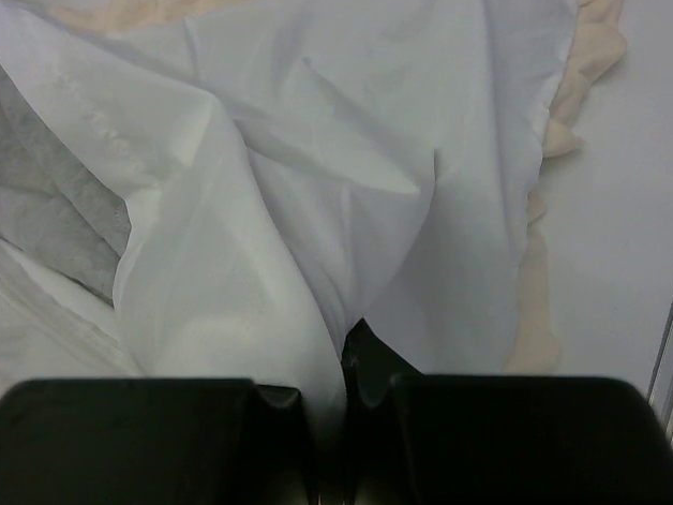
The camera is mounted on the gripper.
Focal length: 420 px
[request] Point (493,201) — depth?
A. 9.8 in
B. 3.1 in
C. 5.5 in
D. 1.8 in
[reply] A
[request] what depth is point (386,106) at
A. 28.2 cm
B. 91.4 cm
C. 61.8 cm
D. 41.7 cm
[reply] A
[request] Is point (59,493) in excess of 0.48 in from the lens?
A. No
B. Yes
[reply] B
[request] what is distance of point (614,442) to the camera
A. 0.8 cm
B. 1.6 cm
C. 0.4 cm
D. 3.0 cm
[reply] D
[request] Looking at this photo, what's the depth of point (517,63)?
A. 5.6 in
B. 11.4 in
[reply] B
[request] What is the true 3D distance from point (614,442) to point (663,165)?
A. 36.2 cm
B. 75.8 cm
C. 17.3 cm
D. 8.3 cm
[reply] A
